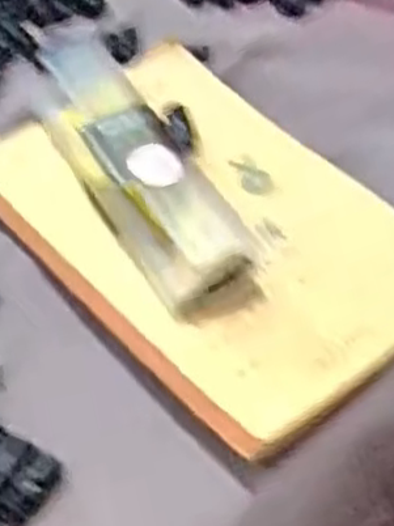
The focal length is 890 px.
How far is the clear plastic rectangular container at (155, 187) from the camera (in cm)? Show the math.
Opposite edges: (26, 25), (222, 285)
Physical size ≈ 15.5 cm
Size in the image = √((222 − 26)² + (285 − 25)²) = 326 px
Depth = focal length × physical size ÷ size in the image = 890 × 15.5 ÷ 326 = 42.3 cm
